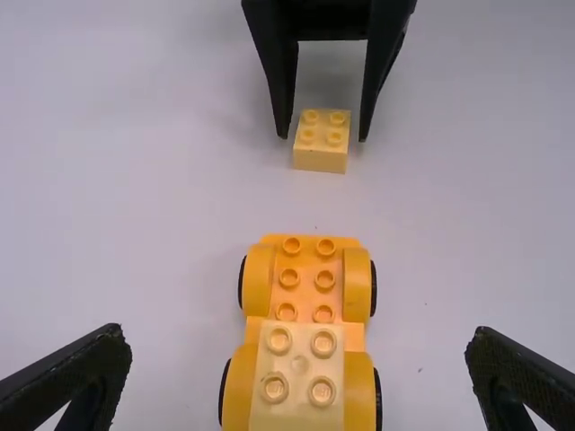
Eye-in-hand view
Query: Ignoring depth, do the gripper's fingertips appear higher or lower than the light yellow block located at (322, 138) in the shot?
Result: Lower
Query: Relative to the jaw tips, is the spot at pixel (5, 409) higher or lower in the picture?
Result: Lower
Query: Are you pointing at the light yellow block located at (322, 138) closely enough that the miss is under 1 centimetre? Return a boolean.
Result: False
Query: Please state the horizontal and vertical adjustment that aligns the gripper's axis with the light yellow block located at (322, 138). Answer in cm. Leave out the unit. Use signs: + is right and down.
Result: 1.6, -2.3
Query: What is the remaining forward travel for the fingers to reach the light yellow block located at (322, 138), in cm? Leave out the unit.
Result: 14.0
